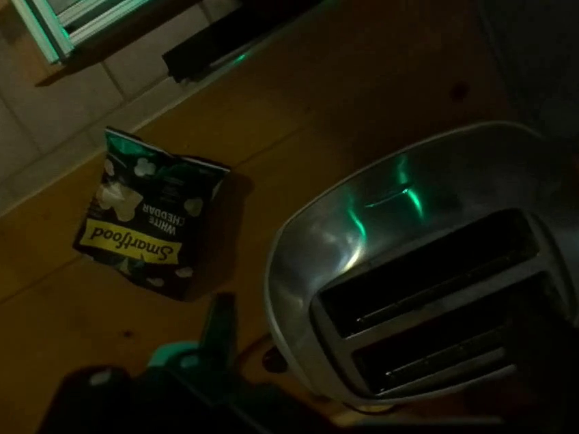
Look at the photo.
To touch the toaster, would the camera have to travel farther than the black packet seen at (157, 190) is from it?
No
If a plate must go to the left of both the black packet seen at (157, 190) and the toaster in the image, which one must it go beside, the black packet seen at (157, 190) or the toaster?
The black packet
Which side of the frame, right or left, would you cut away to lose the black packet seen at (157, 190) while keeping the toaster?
Left
